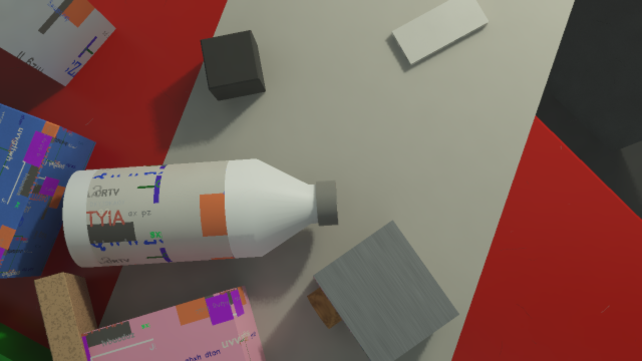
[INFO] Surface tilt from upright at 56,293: 77 deg
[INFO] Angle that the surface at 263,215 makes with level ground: 33 deg
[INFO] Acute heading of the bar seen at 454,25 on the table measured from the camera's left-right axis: 29 deg
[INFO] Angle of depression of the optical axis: 83 deg
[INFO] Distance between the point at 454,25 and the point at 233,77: 6.5 inches
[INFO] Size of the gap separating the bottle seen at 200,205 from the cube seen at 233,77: 2.0 inches
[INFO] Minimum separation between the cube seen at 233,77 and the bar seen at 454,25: 3.9 inches
